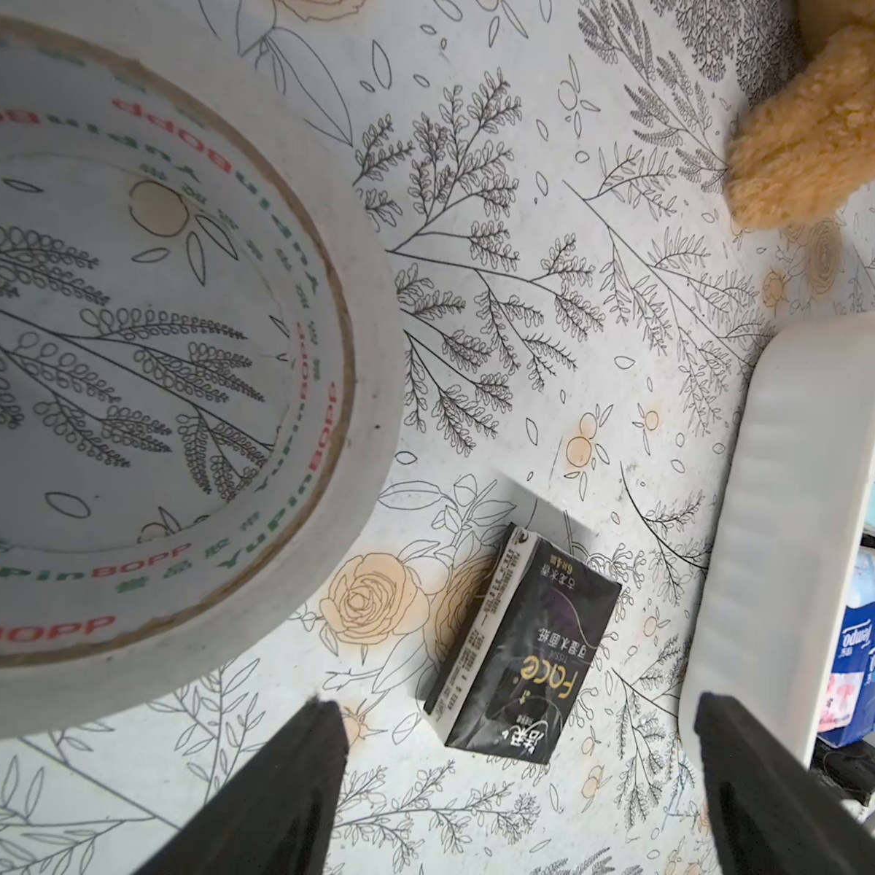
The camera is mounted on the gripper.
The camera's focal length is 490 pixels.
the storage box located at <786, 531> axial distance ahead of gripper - 110 millimetres
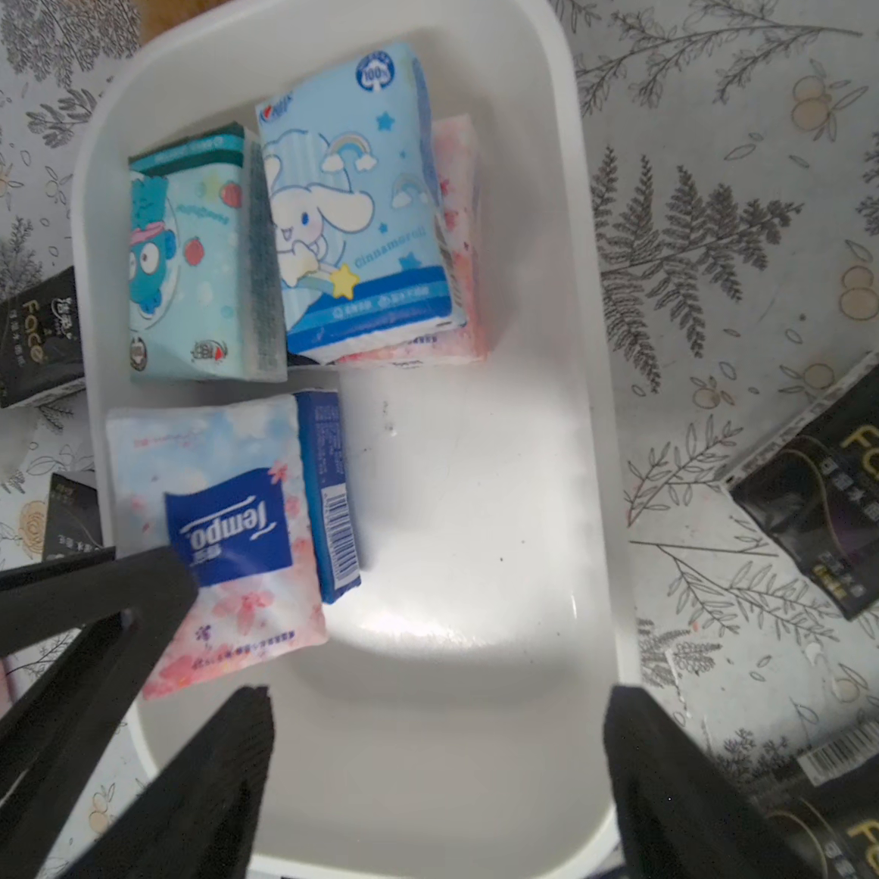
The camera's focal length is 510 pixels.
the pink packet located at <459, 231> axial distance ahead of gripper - 112 millimetres
